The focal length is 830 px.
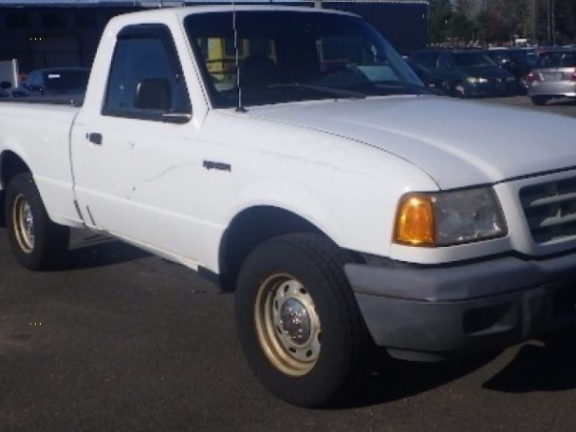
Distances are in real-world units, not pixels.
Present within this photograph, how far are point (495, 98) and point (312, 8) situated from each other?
22.3 meters

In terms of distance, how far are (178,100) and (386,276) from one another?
184 centimetres

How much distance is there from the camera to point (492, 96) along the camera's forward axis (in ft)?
87.8

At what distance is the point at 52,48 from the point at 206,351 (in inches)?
1898

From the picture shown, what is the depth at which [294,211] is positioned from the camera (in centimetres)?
385

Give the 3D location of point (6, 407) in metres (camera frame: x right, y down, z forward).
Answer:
(-1.38, 0.94, 4.15)

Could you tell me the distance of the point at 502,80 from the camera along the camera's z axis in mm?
26670

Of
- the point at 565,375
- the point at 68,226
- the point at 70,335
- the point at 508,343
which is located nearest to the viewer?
the point at 508,343

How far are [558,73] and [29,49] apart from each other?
36025 millimetres

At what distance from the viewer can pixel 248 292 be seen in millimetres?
4149

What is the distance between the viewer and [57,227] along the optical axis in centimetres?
641

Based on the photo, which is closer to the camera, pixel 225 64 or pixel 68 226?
pixel 225 64

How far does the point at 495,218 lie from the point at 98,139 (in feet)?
9.10

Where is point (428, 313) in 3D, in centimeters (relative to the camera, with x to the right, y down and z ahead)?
(57, 40, 341)

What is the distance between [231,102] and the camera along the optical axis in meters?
4.60

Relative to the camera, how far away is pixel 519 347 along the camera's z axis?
15.3ft

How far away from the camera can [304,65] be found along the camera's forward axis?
510 centimetres

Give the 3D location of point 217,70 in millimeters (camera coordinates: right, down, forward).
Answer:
(-396, -818, 4684)

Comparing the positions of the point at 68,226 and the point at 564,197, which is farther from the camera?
the point at 68,226

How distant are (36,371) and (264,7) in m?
2.57

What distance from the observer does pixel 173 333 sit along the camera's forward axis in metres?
5.15

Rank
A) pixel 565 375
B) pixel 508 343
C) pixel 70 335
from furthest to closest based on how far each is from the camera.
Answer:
pixel 70 335 > pixel 565 375 > pixel 508 343

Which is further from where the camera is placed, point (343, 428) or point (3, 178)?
point (3, 178)
